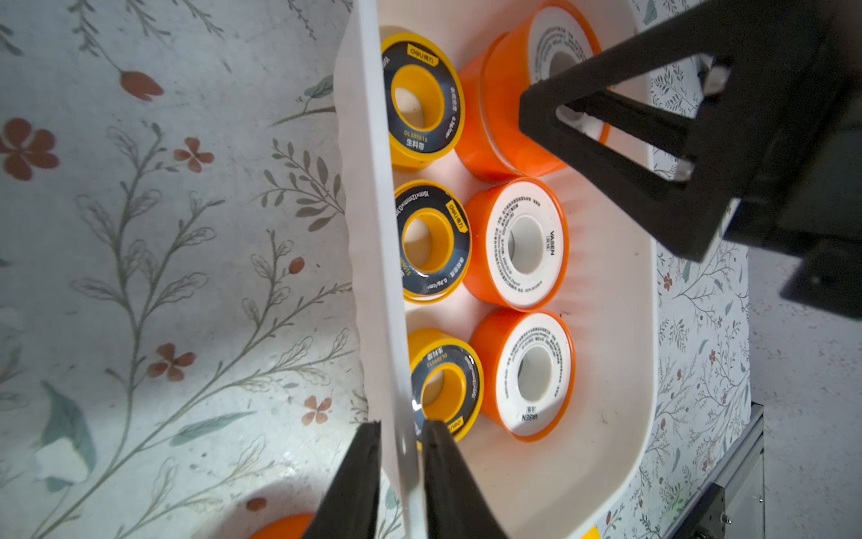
Operator: Is the tool tip closer to the plain yellow spool @ (417, 66) or the orange spool @ (522, 345)? Format: JSON
Robot: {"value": "orange spool"}
Operator: the white storage box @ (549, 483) less than 0.2 metres from the end effector fingertips
Format: JSON
Robot: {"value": true}
